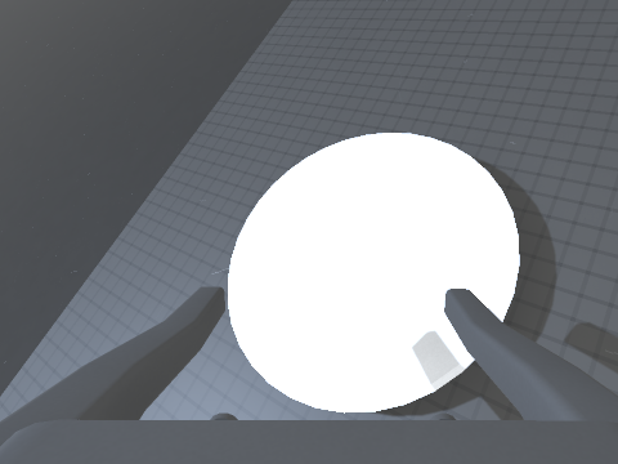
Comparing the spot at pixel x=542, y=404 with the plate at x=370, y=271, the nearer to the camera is the spot at pixel x=542, y=404.
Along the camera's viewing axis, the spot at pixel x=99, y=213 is 1429 mm out.
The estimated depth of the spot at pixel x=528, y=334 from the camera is 172 mm.
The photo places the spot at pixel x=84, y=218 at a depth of 1451 mm.
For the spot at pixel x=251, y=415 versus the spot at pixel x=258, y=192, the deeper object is the spot at pixel x=258, y=192.
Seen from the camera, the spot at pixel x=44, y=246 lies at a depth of 1465 mm.
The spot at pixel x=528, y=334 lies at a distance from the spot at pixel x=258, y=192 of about 191 mm.
